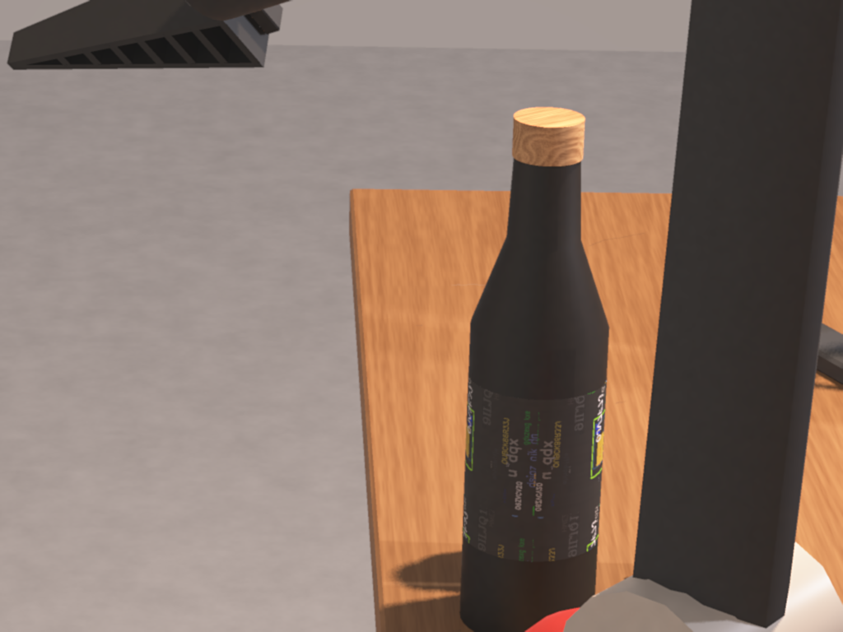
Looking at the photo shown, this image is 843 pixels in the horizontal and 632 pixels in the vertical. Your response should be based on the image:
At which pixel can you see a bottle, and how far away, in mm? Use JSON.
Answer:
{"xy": [535, 397], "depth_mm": 1322}

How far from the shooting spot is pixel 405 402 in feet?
5.34

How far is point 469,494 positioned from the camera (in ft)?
4.46

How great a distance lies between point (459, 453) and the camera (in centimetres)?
156.5

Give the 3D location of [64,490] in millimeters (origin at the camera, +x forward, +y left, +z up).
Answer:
(3828, 438, -215)

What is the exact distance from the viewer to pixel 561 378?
4.333ft

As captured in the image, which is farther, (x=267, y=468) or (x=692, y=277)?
(x=267, y=468)

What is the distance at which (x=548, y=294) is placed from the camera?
131.5 cm

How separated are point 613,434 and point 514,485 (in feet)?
0.87

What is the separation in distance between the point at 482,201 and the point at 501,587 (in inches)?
24.83

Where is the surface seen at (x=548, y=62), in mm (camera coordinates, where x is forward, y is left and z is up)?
(5773, -235, 469)

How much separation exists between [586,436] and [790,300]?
1.502ft

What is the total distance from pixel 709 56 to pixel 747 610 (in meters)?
0.17

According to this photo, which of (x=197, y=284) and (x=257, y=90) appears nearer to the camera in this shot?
(x=197, y=284)

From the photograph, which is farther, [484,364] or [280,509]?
[280,509]

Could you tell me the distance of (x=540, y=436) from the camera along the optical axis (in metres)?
1.33

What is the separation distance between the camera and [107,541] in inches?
145.22

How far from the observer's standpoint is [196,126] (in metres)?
5.32
